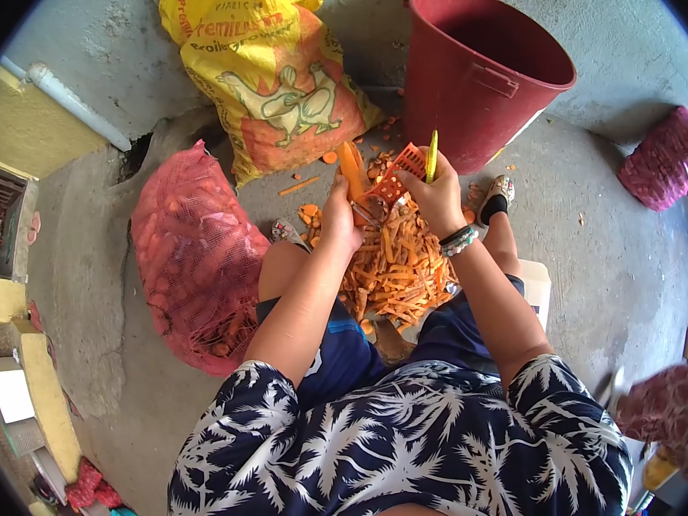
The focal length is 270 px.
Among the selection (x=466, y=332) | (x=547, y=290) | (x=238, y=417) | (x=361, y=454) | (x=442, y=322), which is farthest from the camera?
(x=547, y=290)

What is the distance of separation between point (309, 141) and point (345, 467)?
770 millimetres

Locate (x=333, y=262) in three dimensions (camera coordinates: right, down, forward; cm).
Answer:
(-1.3, 0.6, 34.5)

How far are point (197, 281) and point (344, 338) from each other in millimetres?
432

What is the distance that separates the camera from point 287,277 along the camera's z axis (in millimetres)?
352

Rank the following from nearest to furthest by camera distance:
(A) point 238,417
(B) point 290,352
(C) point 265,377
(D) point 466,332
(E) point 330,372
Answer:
(A) point 238,417 → (C) point 265,377 → (B) point 290,352 → (E) point 330,372 → (D) point 466,332

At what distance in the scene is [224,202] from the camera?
683 millimetres

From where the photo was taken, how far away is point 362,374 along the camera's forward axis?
1.222ft

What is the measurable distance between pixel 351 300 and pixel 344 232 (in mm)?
497

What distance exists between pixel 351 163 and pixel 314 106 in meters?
0.391

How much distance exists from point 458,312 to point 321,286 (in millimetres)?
265

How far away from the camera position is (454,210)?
30.1 cm

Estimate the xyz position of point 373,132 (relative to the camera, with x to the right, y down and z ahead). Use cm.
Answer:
(10.6, -46.7, 90.2)

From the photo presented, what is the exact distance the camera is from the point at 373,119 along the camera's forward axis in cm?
83.9

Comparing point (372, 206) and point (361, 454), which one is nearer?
point (361, 454)

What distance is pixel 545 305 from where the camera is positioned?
2.268 feet

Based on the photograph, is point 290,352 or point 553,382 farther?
point 290,352

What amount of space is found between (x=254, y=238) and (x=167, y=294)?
0.299m

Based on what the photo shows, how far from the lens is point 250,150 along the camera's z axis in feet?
2.414

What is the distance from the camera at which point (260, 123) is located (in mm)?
652

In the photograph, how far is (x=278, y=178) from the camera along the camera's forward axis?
0.899 m

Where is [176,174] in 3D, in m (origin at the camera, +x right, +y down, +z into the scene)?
(-0.482, -0.241, 0.624)

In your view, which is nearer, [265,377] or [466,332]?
[265,377]
